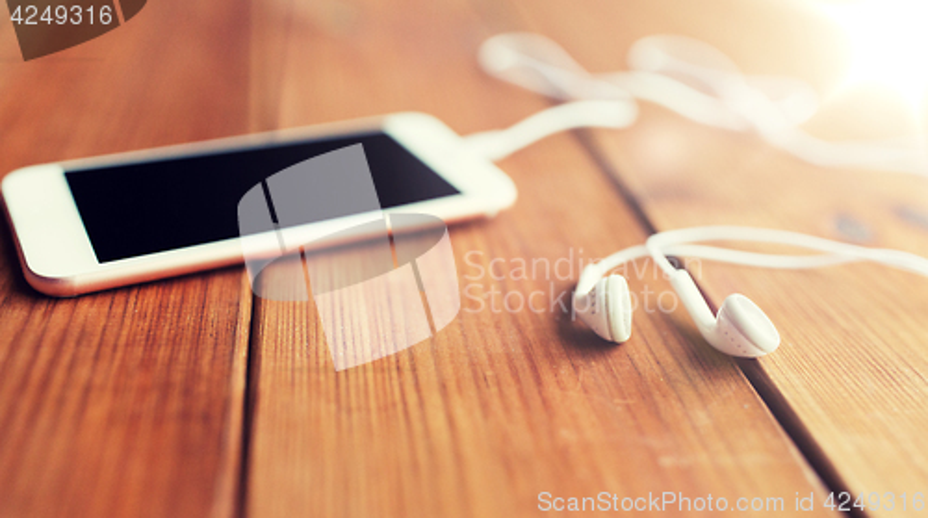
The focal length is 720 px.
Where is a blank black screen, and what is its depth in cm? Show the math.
Location: (218, 194)
Opposite edges: (80, 212), (433, 171)
Apparent size = sqrt((433 - 80)^2 + (212 - 171)^2) = 355 px
Physical size ≈ 9.8 cm
Depth = focal length * physical size / apparent size = 720 * 9.8 / 355 = 19.9 cm
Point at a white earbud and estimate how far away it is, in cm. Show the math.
Location: (728, 322)
Opposite edges: (670, 283), (774, 349)
Apparent size = sqrt((774 - 670)^2 + (349 - 283)^2) = 123 px
Physical size ≈ 2.7 cm
Depth = focal length * physical size / apparent size = 720 * 2.7 / 123 = 15.8 cm
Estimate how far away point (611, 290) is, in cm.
16.1
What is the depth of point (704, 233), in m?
0.205
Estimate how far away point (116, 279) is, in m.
0.172
